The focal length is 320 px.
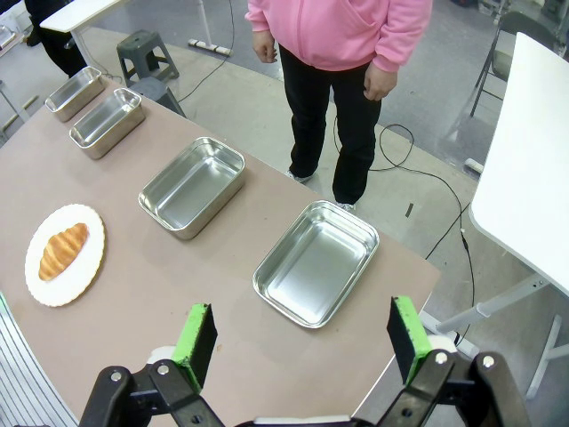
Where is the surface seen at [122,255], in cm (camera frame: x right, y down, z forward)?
(-30.1, 6.6, 53.9)

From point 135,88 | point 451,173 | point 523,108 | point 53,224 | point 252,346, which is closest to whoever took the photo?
point 252,346

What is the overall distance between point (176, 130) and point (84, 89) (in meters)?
0.37

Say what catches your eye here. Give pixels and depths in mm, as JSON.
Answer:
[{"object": "bread", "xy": [62, 251], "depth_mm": 514}]

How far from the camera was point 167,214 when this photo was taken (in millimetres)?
576

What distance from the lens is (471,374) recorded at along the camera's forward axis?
81 mm

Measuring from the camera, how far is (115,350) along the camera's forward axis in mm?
455

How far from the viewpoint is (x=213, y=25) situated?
2603mm

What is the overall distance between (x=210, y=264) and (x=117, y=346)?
0.22 m

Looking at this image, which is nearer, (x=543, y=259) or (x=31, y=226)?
(x=543, y=259)

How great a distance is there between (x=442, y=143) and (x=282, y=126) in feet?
3.31

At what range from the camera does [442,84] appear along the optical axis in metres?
2.08

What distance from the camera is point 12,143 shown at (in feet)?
2.42

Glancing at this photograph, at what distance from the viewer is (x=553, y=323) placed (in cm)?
117.7

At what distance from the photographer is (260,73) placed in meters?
2.20

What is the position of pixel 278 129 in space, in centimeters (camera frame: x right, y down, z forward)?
(-3.8, -55.5, 190.9)

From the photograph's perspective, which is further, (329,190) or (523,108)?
(329,190)

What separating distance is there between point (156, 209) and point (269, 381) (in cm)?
36.8
